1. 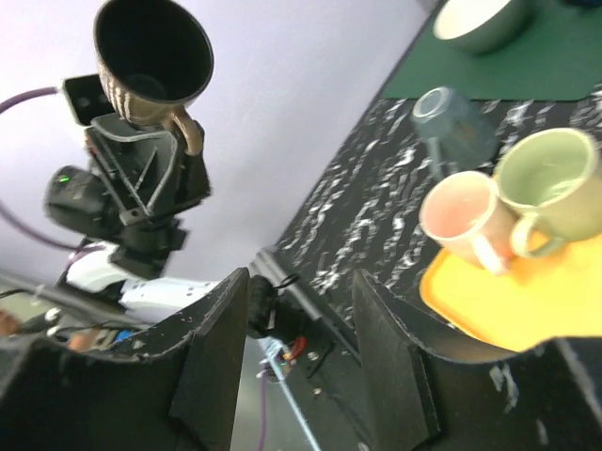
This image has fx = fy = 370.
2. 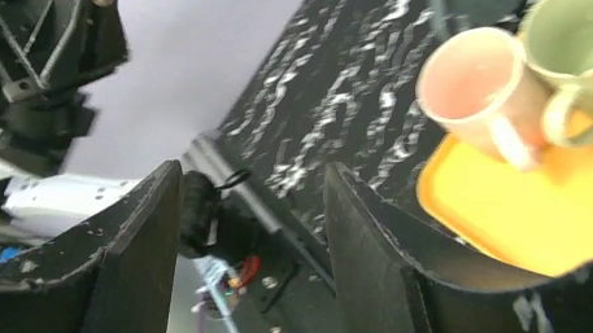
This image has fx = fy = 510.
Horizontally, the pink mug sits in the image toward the right.
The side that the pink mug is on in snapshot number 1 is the right.
